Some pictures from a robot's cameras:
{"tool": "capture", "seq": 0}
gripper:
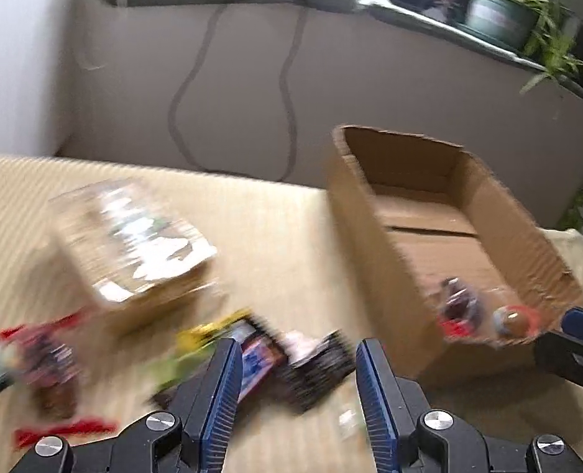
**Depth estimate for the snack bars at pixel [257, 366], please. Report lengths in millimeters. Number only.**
196

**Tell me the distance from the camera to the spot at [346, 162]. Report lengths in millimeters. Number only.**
316

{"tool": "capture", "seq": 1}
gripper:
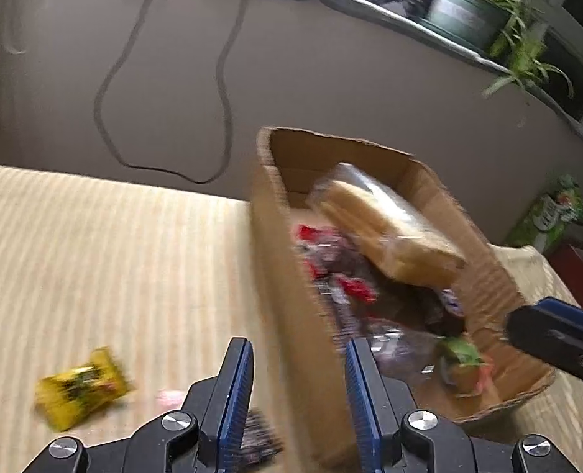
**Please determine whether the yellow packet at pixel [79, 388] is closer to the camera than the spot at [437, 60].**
Yes.

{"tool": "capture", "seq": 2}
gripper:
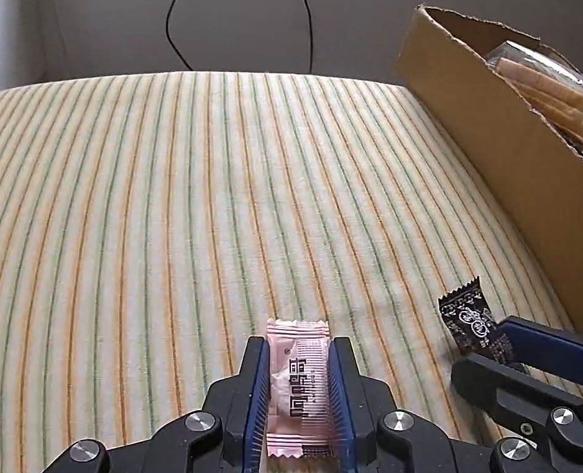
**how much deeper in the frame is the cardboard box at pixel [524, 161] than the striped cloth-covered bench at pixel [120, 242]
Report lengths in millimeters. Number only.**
31

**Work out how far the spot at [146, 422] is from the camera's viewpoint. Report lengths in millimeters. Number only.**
103

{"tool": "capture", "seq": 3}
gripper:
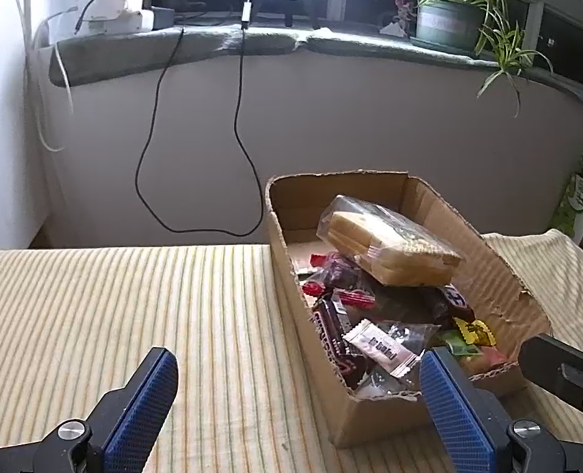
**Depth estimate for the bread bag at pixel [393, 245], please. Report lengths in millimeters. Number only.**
269

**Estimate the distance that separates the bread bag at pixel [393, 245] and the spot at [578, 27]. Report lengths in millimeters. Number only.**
1885

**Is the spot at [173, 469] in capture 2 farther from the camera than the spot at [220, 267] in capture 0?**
No.

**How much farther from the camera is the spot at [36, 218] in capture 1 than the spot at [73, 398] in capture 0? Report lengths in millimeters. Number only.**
77

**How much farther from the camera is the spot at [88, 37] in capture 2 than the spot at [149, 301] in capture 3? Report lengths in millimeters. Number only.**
128

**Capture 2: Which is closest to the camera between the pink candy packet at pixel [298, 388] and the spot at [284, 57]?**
pink candy packet at pixel [298, 388]

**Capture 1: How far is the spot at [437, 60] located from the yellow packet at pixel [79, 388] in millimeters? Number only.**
661

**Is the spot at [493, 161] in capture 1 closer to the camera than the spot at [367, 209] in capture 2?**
No.

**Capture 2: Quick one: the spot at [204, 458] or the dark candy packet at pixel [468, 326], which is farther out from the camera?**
dark candy packet at pixel [468, 326]

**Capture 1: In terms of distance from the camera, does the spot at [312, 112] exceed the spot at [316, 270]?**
Yes.

